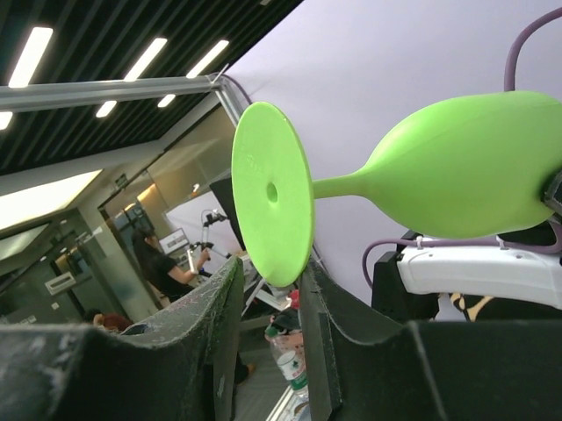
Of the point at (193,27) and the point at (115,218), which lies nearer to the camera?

point at (193,27)

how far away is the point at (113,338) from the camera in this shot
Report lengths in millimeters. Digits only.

38

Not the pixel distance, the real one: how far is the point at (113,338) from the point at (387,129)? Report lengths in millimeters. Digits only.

790

